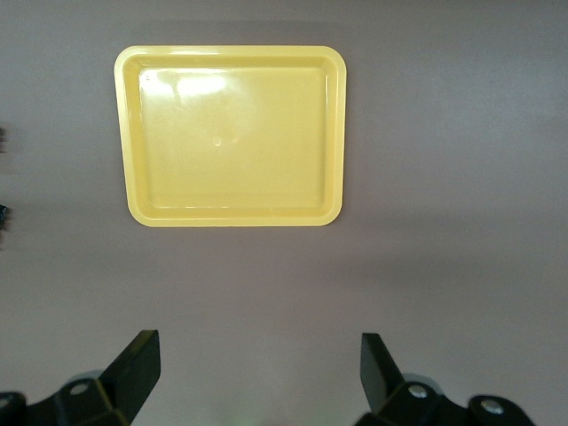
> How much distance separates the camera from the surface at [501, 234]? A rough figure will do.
About 23 inches
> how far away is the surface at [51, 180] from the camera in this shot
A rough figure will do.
About 22 inches
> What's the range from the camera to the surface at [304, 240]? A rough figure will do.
About 23 inches
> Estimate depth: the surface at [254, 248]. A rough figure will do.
About 23 inches
